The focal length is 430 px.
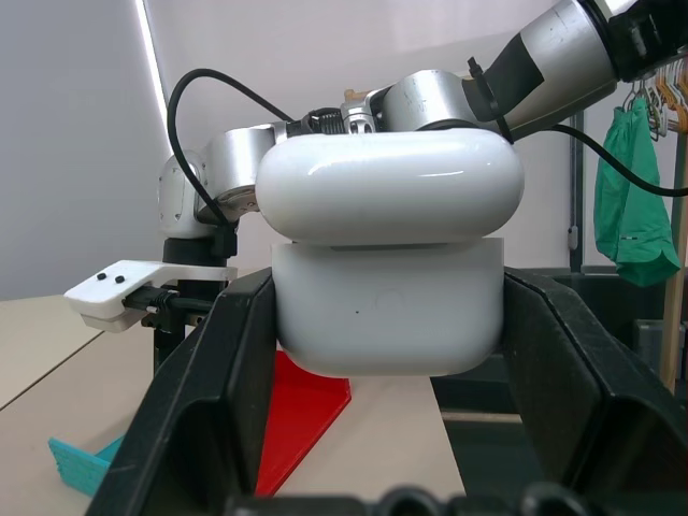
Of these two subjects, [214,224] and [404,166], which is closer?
[404,166]

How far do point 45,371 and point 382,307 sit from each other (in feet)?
1.583

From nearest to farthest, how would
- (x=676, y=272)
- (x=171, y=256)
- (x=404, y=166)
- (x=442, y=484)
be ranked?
1. (x=404, y=166)
2. (x=442, y=484)
3. (x=171, y=256)
4. (x=676, y=272)

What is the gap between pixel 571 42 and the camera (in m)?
0.257

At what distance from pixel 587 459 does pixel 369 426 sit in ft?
0.764

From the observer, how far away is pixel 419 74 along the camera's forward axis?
278 mm

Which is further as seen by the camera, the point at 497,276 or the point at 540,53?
the point at 540,53

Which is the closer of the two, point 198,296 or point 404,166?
point 404,166

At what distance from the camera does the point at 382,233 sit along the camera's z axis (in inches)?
3.17

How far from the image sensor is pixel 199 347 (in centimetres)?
6.6

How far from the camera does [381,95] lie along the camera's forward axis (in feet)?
0.969

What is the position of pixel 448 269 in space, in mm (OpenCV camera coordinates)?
(22, 2, 87)

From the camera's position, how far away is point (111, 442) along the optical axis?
0.290 meters

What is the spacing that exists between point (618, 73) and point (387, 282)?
0.876ft

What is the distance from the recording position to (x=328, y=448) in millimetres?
263

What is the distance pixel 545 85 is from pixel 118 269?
31.1cm

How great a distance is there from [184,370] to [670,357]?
1.139m

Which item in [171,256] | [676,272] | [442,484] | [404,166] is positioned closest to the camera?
[404,166]

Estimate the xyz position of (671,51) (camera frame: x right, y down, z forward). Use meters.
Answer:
(0.191, -0.122, 0.240)

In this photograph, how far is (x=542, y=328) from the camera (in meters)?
0.073

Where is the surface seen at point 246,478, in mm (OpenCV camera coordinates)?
(-16, 36, 69)

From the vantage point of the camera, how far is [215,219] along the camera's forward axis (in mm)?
313

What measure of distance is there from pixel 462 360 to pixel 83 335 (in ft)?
1.833
